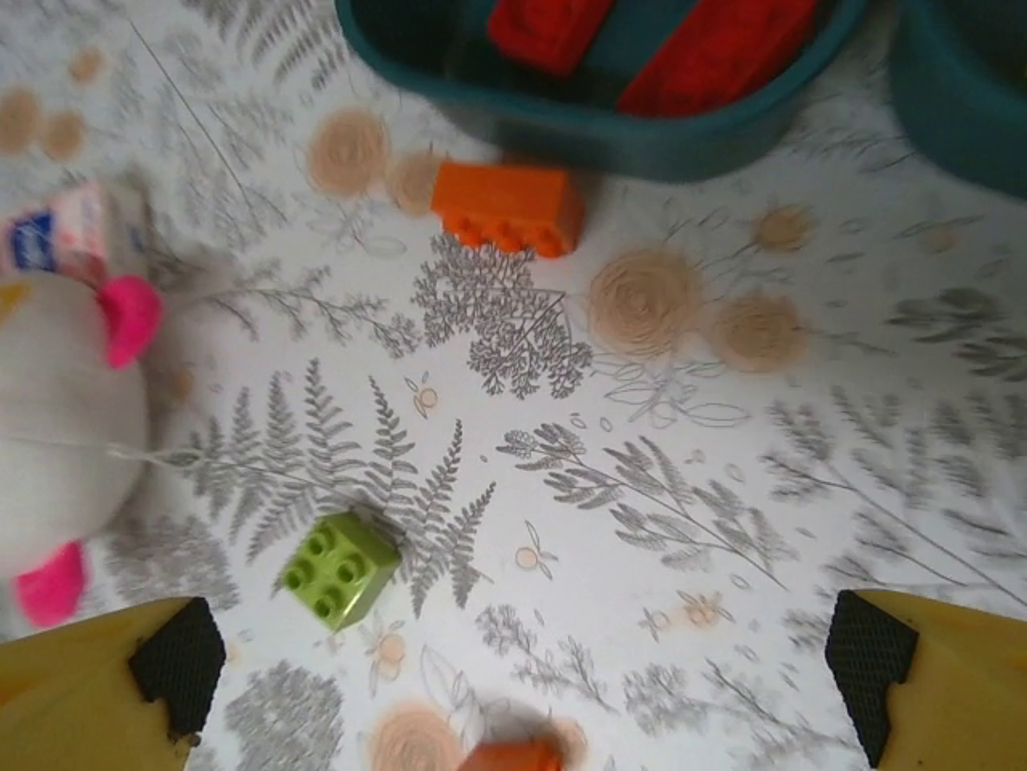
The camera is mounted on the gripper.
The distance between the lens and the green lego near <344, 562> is 0.231 meters.
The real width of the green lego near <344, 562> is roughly 0.035 meters.
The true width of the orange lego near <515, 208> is 0.031 meters.
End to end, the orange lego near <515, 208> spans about 0.056 meters.
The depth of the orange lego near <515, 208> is 0.215 meters.
